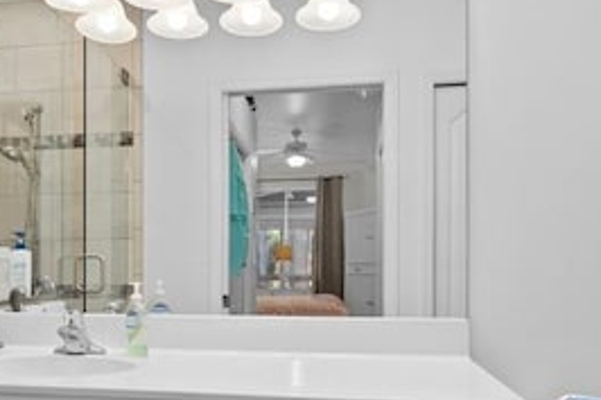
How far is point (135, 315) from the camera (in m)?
1.75
